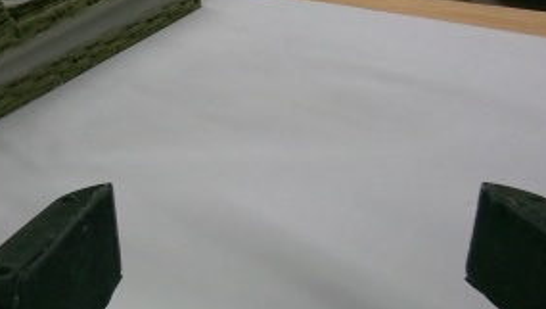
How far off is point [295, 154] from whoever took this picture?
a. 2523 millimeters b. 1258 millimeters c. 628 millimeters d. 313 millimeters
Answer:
d.
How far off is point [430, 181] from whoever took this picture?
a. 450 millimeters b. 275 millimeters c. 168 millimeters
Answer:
b.
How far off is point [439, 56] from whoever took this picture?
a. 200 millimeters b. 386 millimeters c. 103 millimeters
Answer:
b.
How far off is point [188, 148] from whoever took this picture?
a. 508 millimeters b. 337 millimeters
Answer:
b.
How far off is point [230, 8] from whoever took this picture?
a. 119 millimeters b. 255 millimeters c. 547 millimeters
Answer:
c.
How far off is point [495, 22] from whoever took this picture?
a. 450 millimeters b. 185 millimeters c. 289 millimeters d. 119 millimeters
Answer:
a.
